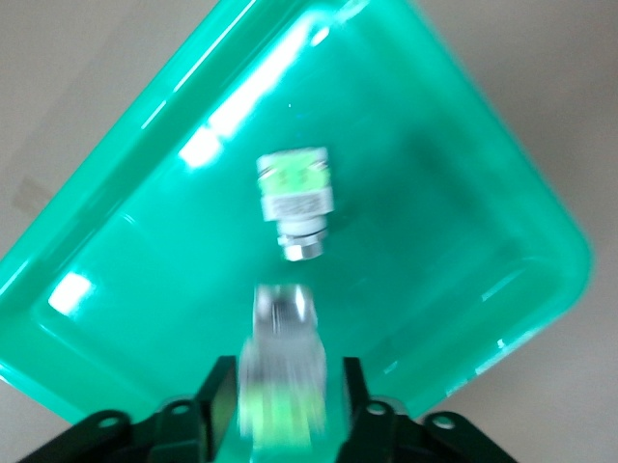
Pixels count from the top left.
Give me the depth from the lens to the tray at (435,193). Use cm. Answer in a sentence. It's roughly 23.0 cm from the lens.
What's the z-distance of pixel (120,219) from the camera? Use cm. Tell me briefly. Estimated at 23.2 cm.
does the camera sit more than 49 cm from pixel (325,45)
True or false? false
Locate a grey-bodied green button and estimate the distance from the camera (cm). (282,358), 16.5 cm
